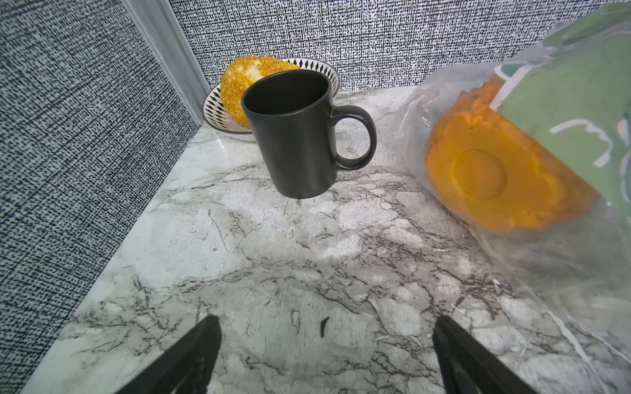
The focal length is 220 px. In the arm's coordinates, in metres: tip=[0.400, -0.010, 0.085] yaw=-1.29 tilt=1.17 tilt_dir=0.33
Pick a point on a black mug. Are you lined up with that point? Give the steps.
Black mug: pixel (292, 114)
Where the gripper would land, going straight down: (334, 353)
Error right in the image ~ -0.023 m
Error up in the image ~ 0.140 m
Image right, in the arm's axes = (cos(yaw), sin(yaw)) = (cos(-1.29), sin(-1.29)) = (0.277, -0.961)
Image up, in the arm's axes = (-sin(yaw), cos(yaw)) = (0.961, 0.277)
Move = error right * image right + error up * image up = -0.023 * (0.277, -0.961) + 0.140 * (0.961, 0.277) = (0.128, 0.061) m
New position = tip + move = (0.400, -0.010) + (0.128, 0.061) = (0.528, 0.051) m
Distance to move = sqrt(0.128**2 + 0.061**2) = 0.142 m
Lined up (within 0.02 m)? 0.142 >= 0.02, so no
